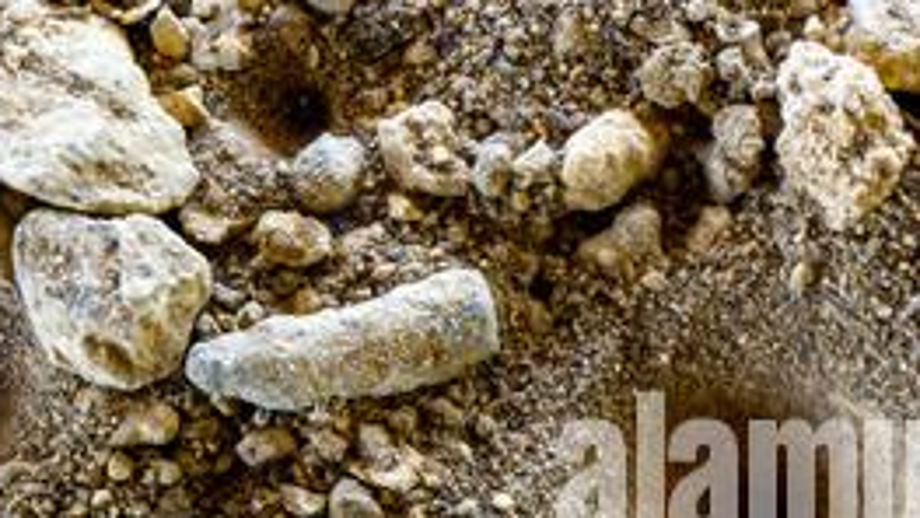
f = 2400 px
What distance is the rock with rough texture seen at (x=355, y=348) from the camera at?
Options: 19 centimeters | 40 centimeters
19 centimeters
